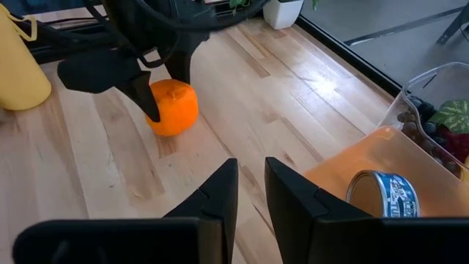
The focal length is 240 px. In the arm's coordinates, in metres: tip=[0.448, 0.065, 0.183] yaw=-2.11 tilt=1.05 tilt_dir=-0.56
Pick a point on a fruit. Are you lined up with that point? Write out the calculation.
Fruit: pixel (174, 95)
Going straight down, the gripper lands at: (237, 260)
Offset right in the image ≈ -0.080 m
Offset up in the image ≈ 0.167 m
Image right, in the arm's axes = (cos(yaw), sin(yaw)) = (cos(-2.11), sin(-2.11)) = (-0.513, -0.858)
Image up, in the arm's axes = (-sin(yaw), cos(yaw)) = (0.858, -0.513)
Move = offset right × image right + offset up × image up = -0.080 × (-0.513, -0.858) + 0.167 × (0.858, -0.513) = (0.184, -0.017) m
New position = tip + move = (0.448, 0.065) + (0.184, -0.017) = (0.632, 0.048) m
Length of the move = √(0.184² + (-0.017)²) = 0.185 m
Lined up (within 0.02 m)? 0.185 ≥ 0.02, so no
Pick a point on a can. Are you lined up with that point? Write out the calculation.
Can: pixel (382, 193)
Going straight down, the gripper lands at: (237, 260)
Offset right in the image ≈ 0.138 m
Offset up in the image ≈ 0.044 m
Image right, in the arm's axes = (cos(yaw), sin(yaw)) = (cos(-2.11), sin(-2.11)) = (-0.513, -0.858)
Image up, in the arm's axes = (-sin(yaw), cos(yaw)) = (0.858, -0.513)
Move = offset right × image right + offset up × image up = 0.138 × (-0.513, -0.858) + 0.044 × (0.858, -0.513) = (-0.033, -0.141) m
New position = tip + move = (0.448, 0.065) + (-0.033, -0.141) = (0.415, -0.076) m
Length of the move = √((-0.033)² + (-0.141)²) = 0.145 m
Lined up (within 0.02 m)? 0.145 ≥ 0.02, so no
